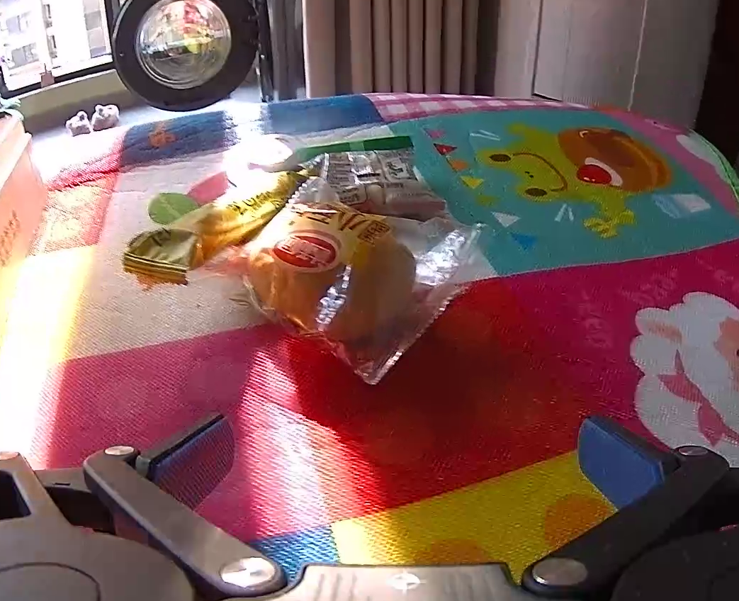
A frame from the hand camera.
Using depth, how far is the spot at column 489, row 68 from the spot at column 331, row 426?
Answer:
0.782 m
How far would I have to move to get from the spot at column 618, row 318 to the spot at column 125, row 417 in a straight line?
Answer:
0.206 m
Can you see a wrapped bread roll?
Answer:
Yes
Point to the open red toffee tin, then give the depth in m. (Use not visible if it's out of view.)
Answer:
not visible
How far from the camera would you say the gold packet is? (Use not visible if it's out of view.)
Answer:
0.202 m
